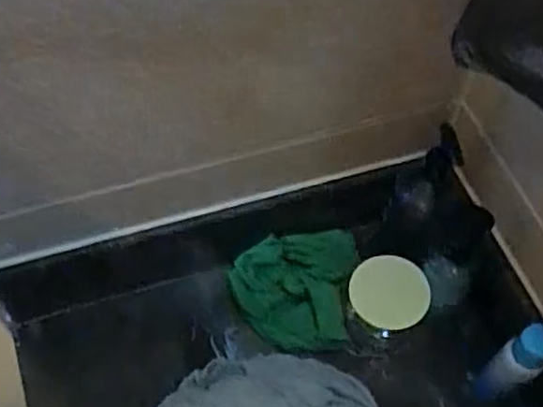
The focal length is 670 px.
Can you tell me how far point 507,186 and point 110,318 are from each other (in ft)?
1.547

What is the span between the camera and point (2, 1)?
460mm

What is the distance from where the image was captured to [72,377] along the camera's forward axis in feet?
2.352

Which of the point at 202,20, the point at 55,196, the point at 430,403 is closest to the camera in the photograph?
the point at 202,20

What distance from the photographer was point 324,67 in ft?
2.049

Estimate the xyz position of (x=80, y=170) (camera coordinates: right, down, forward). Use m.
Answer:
(-0.169, -0.027, 0.609)

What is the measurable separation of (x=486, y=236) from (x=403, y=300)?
10.8 centimetres

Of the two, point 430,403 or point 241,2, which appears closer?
point 241,2

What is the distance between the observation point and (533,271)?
0.655 meters

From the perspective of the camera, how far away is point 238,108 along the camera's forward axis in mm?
613

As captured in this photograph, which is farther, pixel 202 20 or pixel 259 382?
pixel 259 382

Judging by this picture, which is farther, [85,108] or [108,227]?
[108,227]

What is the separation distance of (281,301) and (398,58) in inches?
11.48

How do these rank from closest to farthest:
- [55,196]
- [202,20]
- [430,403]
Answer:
[202,20]
[55,196]
[430,403]

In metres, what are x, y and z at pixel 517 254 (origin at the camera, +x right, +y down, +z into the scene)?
(0.247, 0.052, 0.657)

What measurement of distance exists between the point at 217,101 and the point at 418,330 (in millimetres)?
326

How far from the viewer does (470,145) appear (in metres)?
0.738

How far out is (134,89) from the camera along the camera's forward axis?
0.548 metres

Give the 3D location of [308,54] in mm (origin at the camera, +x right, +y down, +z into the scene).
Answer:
(33, -128, 600)

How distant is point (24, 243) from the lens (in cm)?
65.9

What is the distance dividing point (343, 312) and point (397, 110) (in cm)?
22.2

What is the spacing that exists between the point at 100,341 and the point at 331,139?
340 mm

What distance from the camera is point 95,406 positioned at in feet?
2.291
